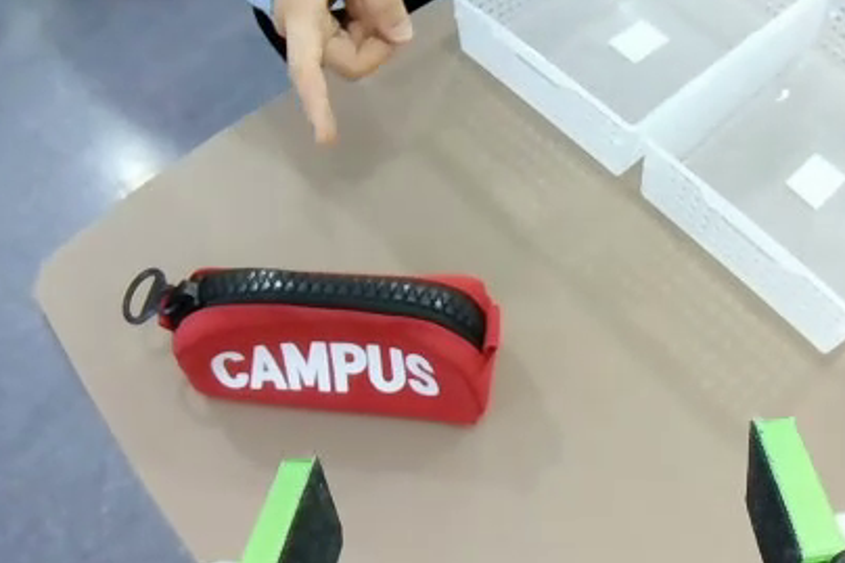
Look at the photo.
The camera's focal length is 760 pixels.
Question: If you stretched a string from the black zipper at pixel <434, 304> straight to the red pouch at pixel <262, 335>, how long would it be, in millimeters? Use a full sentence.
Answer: Measured in 3D, the distance from the black zipper at pixel <434, 304> to the red pouch at pixel <262, 335> is 114 mm.

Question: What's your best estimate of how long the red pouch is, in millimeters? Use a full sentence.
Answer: Measured along its longest side, the red pouch is about 199 mm.

